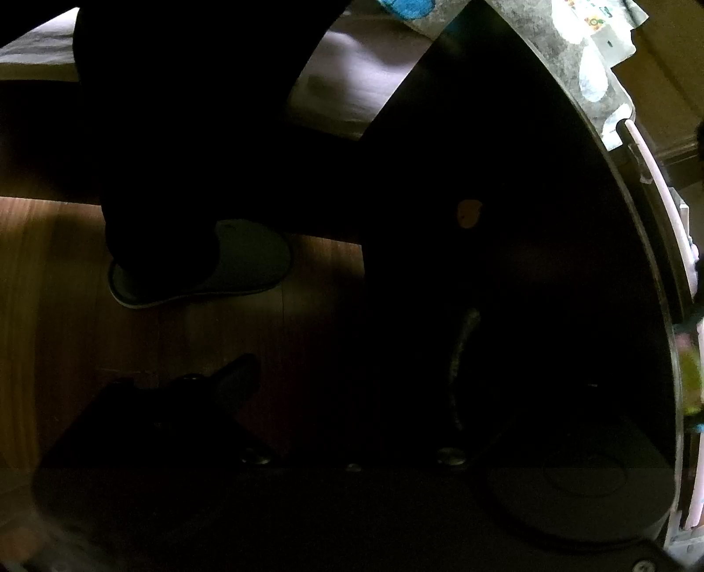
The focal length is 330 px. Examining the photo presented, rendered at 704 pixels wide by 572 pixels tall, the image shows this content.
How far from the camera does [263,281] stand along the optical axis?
44.0cm

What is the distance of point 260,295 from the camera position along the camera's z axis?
0.454m

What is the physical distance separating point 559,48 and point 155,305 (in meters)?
0.589

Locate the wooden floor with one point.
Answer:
[53, 273]

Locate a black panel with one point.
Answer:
(506, 220)

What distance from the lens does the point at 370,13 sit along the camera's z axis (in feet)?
0.628

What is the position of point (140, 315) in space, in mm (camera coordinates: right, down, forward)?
(-286, 36, 364)

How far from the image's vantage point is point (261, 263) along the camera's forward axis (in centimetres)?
43.4

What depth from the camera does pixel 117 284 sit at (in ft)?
1.118

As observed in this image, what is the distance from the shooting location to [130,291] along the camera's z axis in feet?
1.128

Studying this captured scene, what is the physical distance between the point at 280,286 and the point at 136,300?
20.9 centimetres

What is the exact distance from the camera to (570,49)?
0.815 ft

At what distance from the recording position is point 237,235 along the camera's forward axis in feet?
1.366

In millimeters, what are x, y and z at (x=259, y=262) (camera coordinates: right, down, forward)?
(-132, -35, 433)
